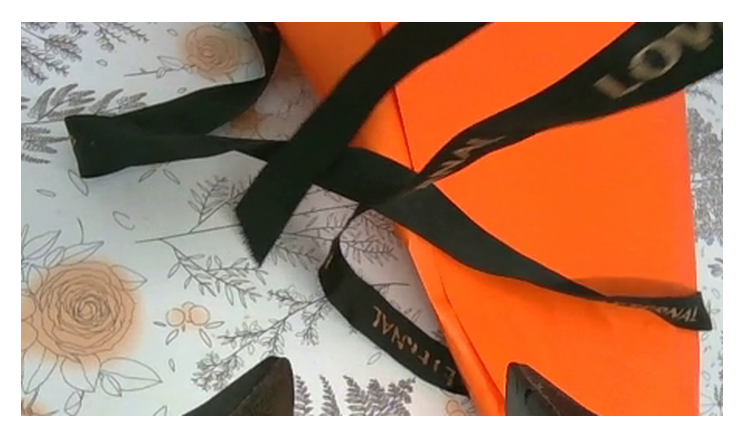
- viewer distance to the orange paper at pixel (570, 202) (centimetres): 34.6
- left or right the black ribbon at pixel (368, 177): left
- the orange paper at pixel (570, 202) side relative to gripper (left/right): right
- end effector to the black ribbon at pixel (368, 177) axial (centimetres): 13.7
